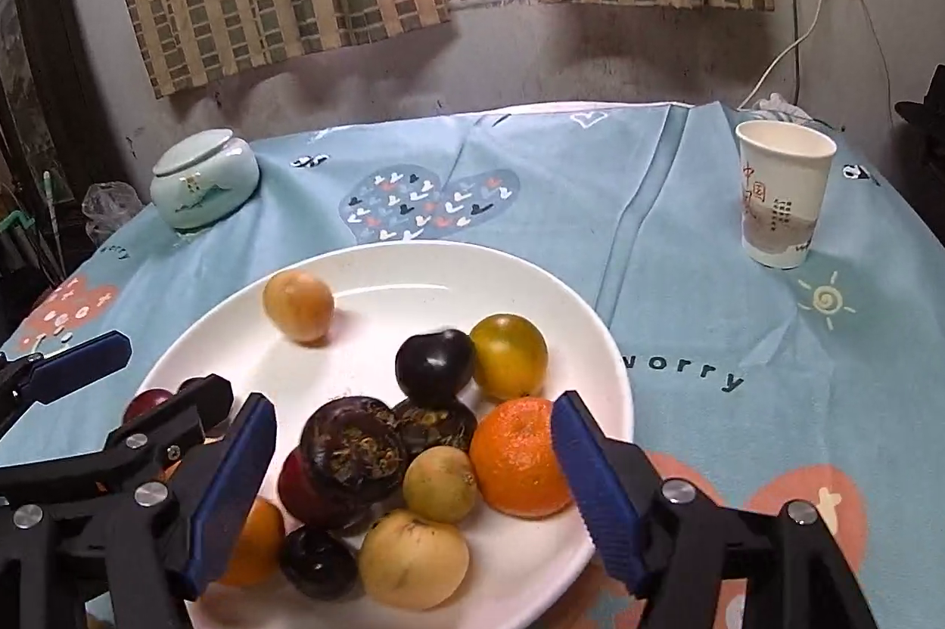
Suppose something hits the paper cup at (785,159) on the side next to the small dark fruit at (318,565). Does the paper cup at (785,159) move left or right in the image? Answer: Right.
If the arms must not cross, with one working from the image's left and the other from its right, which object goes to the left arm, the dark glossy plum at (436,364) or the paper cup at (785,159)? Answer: The dark glossy plum.
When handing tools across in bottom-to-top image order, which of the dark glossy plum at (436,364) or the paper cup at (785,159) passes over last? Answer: The paper cup.
